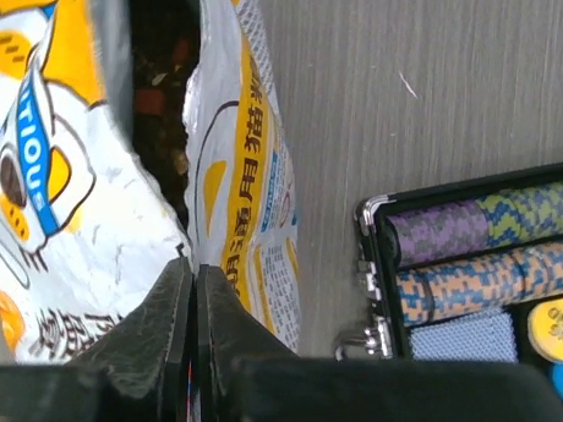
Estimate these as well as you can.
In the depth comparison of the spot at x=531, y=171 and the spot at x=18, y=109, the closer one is the spot at x=18, y=109.
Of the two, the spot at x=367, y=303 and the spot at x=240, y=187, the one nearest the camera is the spot at x=240, y=187.
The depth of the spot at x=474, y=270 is 40.4cm.
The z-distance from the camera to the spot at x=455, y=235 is 39.8cm.
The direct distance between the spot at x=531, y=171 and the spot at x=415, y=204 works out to 9.5cm.
